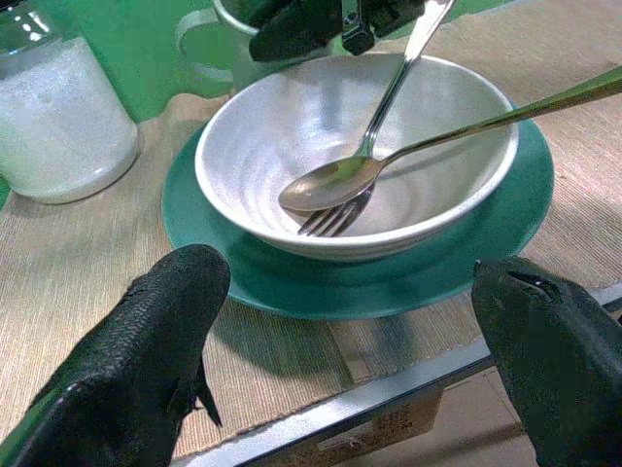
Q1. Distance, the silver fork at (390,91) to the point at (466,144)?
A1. Estimated: 5.6 cm.

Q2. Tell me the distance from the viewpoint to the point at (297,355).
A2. Around 18.8 cm.

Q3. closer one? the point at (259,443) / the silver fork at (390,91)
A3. Pretty sure it's the point at (259,443).

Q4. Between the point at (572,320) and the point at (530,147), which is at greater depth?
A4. I'd go with the point at (530,147).

